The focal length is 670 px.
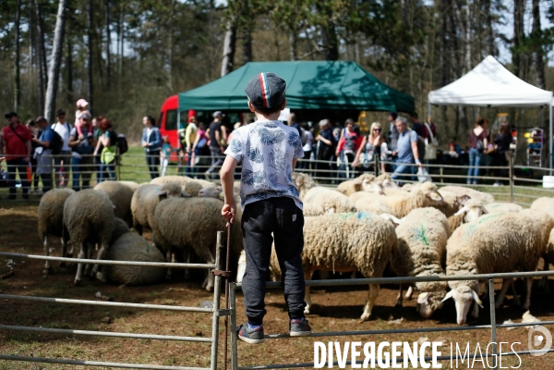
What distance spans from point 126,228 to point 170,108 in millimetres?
16222

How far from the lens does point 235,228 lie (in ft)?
27.2

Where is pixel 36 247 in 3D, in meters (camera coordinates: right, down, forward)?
(-3.46, 0.90, 9.63)

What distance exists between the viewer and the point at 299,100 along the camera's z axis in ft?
55.2

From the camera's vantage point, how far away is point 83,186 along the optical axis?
1303 centimetres

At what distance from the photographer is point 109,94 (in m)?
43.8

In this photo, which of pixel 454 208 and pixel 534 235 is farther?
pixel 454 208

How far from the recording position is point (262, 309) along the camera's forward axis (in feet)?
11.8

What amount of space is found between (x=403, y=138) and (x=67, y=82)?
36911 millimetres

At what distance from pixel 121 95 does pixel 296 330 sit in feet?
138

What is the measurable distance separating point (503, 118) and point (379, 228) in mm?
18674

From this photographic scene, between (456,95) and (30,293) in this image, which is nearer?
(30,293)

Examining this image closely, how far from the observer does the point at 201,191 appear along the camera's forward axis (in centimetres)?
939

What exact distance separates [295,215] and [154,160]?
37.2 ft

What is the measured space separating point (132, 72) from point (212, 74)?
9600mm

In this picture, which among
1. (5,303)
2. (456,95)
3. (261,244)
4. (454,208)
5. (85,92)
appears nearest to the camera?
(261,244)

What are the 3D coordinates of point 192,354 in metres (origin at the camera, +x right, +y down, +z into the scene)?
(-0.70, 1.40, 5.54)

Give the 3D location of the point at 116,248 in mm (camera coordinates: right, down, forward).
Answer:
(-2006, 792, 8383)

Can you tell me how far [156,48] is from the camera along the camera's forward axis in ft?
155

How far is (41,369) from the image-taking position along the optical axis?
198 inches

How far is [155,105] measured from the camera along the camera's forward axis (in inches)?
1610

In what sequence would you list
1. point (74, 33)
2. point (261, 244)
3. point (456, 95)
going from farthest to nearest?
point (74, 33)
point (456, 95)
point (261, 244)
